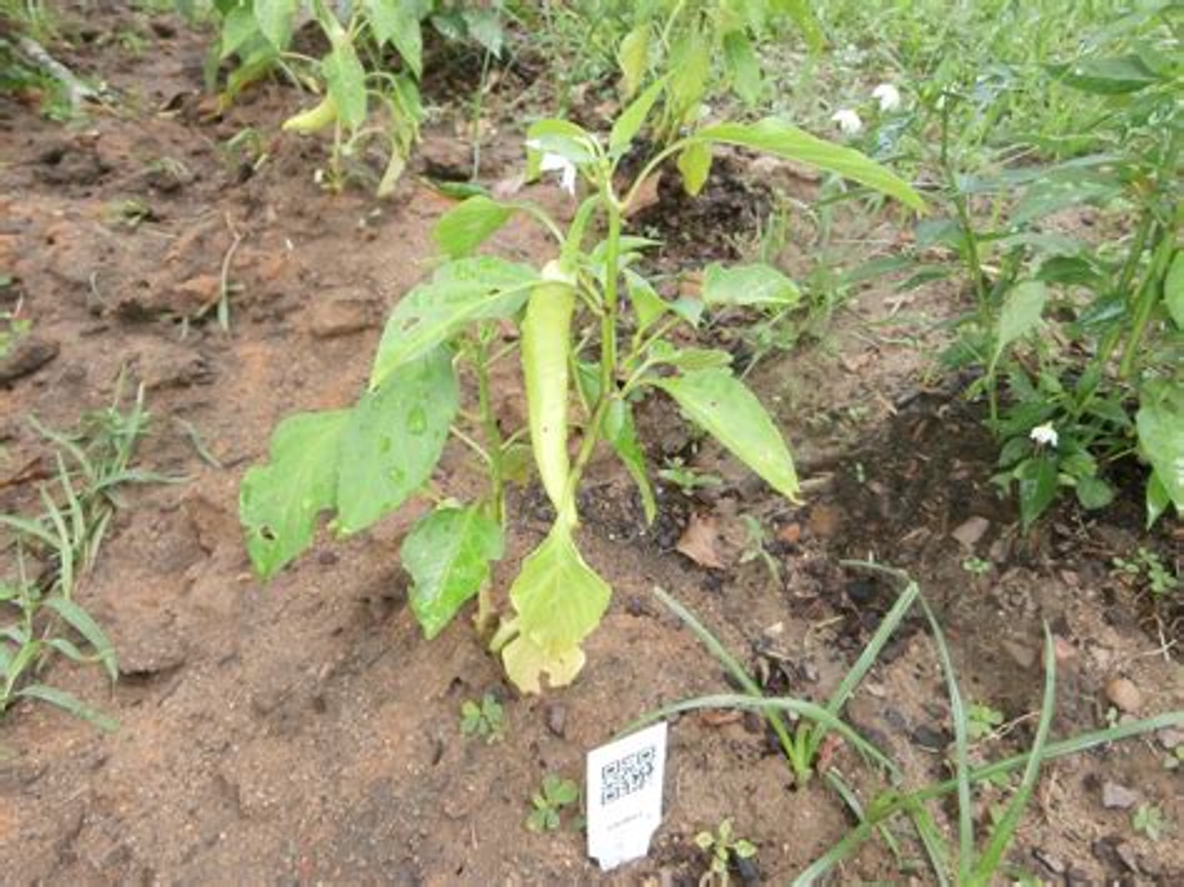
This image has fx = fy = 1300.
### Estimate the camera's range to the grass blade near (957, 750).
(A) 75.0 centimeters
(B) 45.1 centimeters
(A)

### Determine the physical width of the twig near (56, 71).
1.7 centimeters.

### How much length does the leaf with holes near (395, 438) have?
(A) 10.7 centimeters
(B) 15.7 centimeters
(A)

